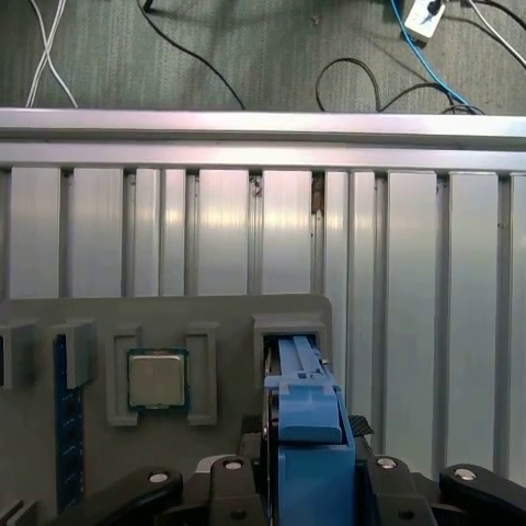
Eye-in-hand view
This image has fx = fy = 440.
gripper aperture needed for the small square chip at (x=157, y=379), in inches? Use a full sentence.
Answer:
For the small square chip at (x=157, y=379), the width is 1.4 inches.
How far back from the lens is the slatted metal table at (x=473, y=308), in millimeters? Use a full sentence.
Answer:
The slatted metal table at (x=473, y=308) has a depth from the camera of 278 millimeters.
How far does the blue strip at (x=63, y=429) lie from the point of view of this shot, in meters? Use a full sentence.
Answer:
The estimated depth of the blue strip at (x=63, y=429) from the camera is 0.245 meters.
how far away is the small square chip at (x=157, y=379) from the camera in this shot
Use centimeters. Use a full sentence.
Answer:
The range from the camera to the small square chip at (x=157, y=379) is 25.4 centimeters.
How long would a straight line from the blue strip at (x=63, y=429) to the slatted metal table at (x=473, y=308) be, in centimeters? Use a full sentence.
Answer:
The real-world distance between the blue strip at (x=63, y=429) and the slatted metal table at (x=473, y=308) is approximately 25.9 centimeters.
